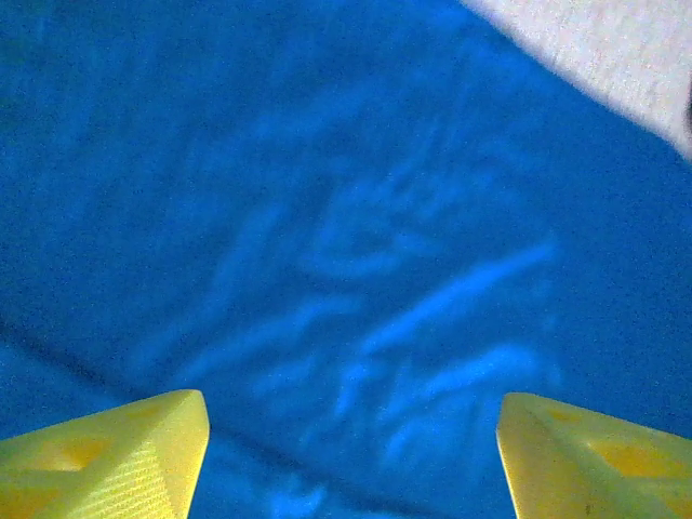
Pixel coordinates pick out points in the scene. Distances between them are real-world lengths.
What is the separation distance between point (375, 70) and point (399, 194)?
65 millimetres

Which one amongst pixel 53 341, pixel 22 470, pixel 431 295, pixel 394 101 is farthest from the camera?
pixel 431 295

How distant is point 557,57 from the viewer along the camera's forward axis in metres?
0.249

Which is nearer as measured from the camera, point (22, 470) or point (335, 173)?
point (22, 470)

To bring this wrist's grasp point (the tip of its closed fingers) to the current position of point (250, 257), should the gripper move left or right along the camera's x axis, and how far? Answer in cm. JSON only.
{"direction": "left", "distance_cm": 4.9}

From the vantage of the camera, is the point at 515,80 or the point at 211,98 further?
the point at 515,80

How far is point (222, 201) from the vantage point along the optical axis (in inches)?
8.02

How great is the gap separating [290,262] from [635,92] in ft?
0.816

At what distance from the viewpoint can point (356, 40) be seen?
0.697 feet

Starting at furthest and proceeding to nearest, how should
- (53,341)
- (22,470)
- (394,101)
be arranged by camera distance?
(394,101), (53,341), (22,470)

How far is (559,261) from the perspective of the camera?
272mm

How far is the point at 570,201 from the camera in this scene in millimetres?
268

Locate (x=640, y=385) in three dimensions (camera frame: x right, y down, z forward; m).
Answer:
(0.222, 0.095, 0.313)

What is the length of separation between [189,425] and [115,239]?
5.40 inches

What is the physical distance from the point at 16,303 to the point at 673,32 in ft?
1.331

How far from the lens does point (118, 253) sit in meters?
0.194

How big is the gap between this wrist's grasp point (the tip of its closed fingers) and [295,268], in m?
0.132

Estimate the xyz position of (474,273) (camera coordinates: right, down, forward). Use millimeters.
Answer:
(77, 9, 253)

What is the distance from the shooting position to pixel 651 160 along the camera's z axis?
0.283 m

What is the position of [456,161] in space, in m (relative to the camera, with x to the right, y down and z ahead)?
(0.063, -0.055, 0.239)

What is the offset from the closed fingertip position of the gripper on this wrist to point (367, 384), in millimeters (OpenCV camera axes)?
(11, 38, 149)

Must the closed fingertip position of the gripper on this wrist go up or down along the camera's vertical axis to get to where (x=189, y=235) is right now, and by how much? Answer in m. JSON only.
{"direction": "up", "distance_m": 0.046}

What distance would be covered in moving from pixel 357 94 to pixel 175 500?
0.193 meters

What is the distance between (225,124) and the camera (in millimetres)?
200

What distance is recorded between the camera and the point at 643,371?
1.024 feet
